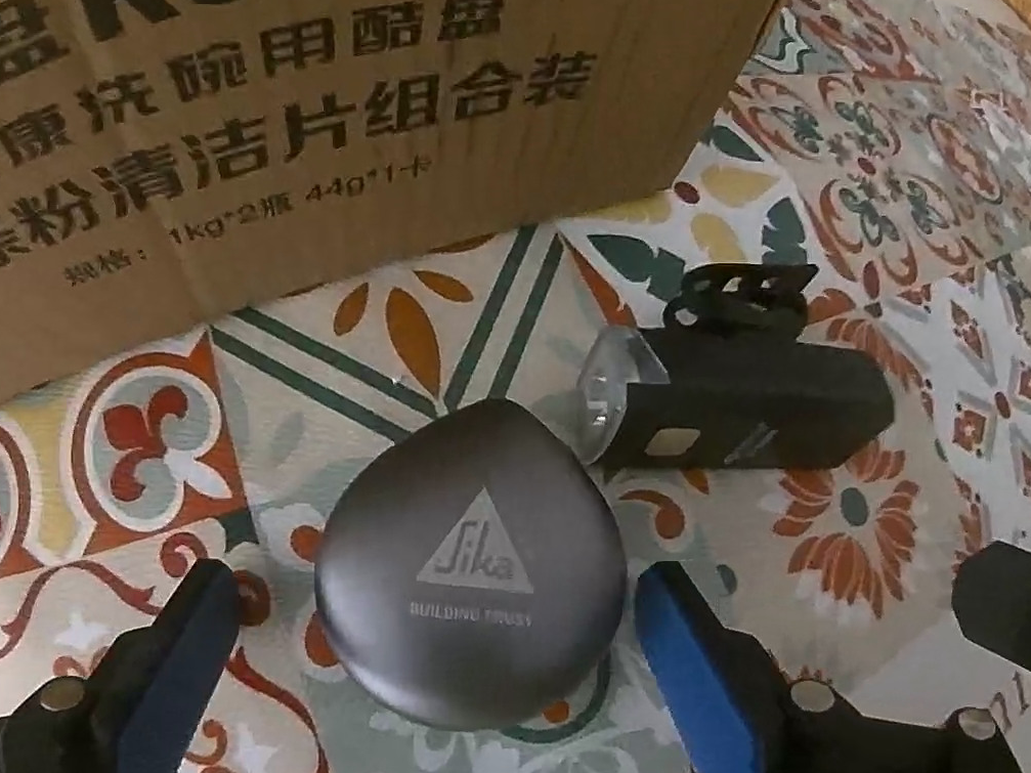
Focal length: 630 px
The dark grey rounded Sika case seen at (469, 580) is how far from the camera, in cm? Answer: 9.7
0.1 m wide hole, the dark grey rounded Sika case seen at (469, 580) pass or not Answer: Yes.
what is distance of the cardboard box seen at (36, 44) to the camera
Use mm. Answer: 58
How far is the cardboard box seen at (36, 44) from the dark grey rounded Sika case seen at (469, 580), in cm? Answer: 10.0
